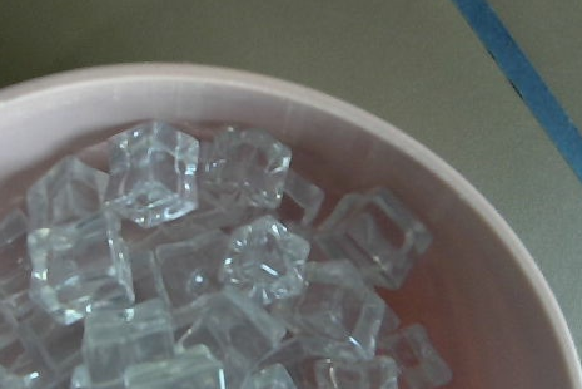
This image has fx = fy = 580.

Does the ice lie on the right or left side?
left

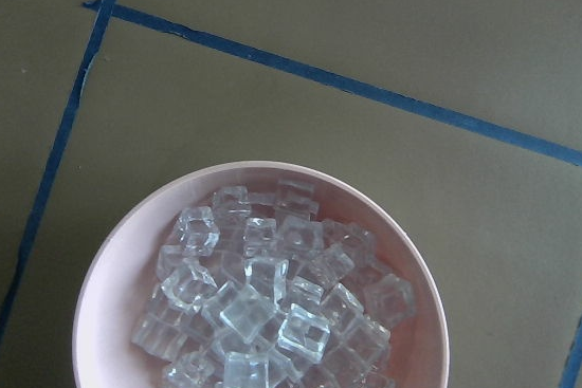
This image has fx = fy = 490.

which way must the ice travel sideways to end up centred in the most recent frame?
left

